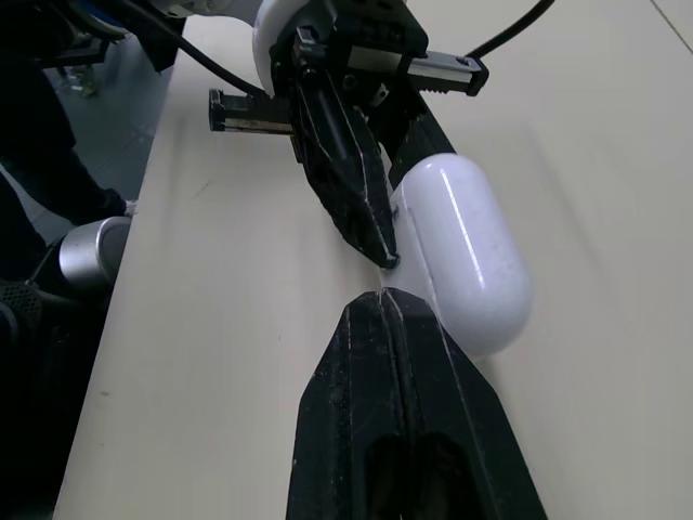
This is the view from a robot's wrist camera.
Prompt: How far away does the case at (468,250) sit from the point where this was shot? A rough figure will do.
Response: 10 centimetres

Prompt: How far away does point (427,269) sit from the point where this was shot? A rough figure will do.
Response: 10 centimetres

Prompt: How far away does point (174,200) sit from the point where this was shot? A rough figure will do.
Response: 27 centimetres

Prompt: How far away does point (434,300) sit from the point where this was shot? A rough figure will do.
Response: 10 centimetres

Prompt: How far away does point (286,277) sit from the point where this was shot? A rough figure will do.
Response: 24 centimetres

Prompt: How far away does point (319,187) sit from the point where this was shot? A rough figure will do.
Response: 14 centimetres

